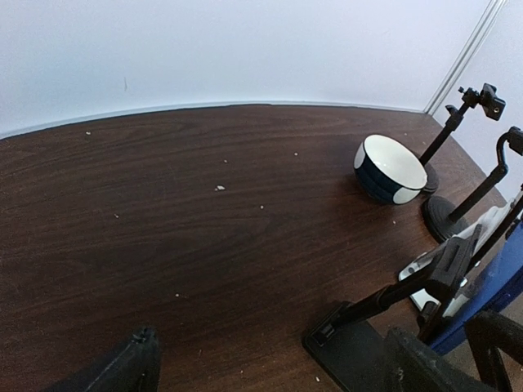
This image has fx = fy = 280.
Input: If you covered the half of the photo that does show the blue-and-white bowl near (377, 171), which half would stay visible, left or right?
Output: left
Input: Should a planner that only sees the right half of the picture be able to grasp the stand near (444, 218)?
Output: yes
